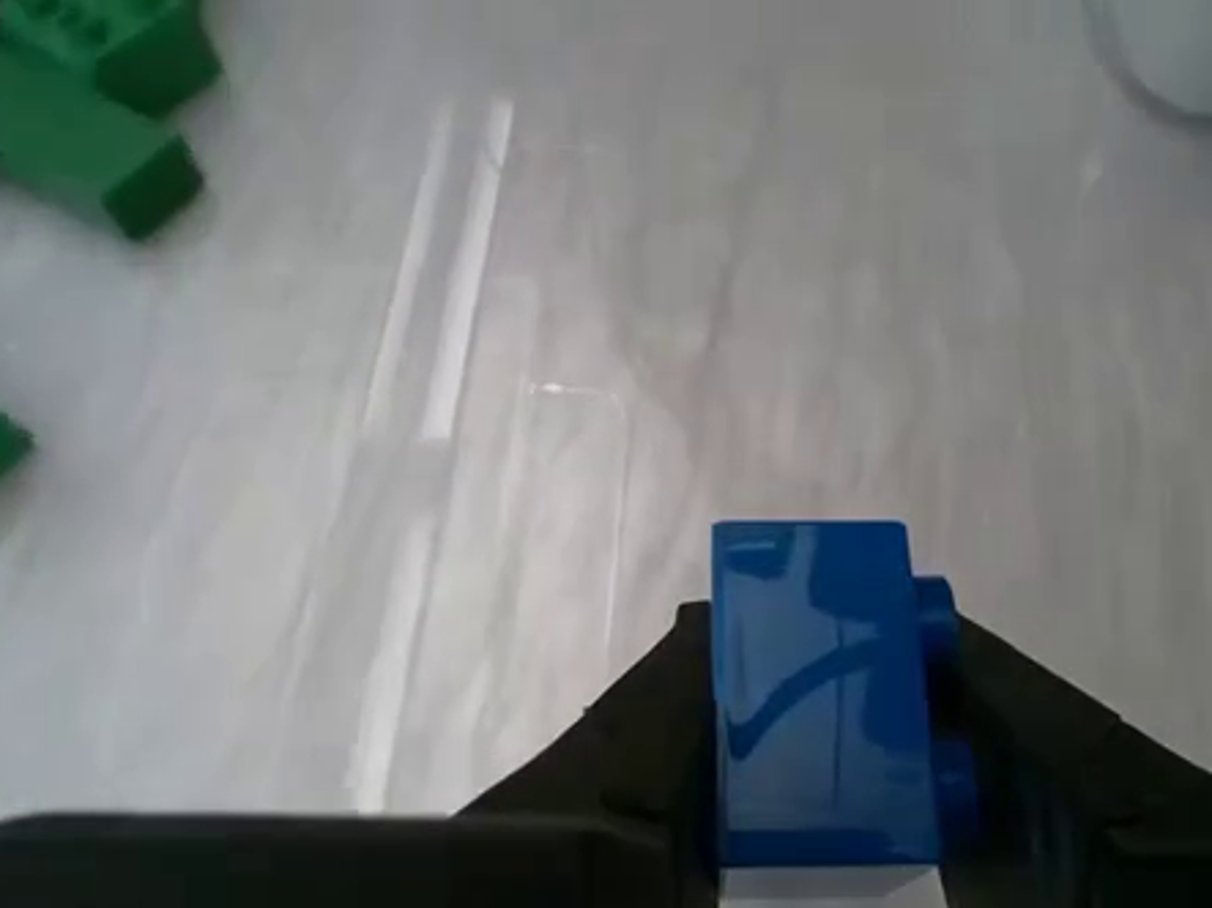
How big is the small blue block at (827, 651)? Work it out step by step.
Physical size ~ 3.3 cm
Opposite edges: (827, 523), (827, 862)
Apparent size = 862 - 523 = 339 px
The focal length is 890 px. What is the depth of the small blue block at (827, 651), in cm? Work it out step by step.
Depth = focal length * physical size / apparent size = 890 * 3.3 / 339 = 8.7 cm
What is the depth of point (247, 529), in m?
0.17
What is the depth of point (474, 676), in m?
0.17
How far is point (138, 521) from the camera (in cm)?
17.4
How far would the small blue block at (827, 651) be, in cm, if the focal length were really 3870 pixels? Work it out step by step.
Depth = focal length * physical size / apparent size = 3870 * 3.3 / 339 = 37.7 cm
